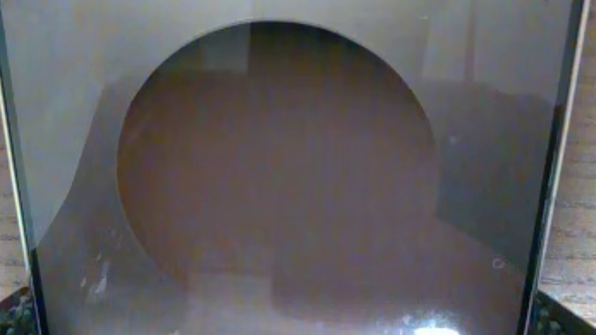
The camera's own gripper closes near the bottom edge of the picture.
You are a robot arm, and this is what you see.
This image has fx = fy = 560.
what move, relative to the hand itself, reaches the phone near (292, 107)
right 0.0 centimetres; up 4.1 centimetres; back 0.2 centimetres
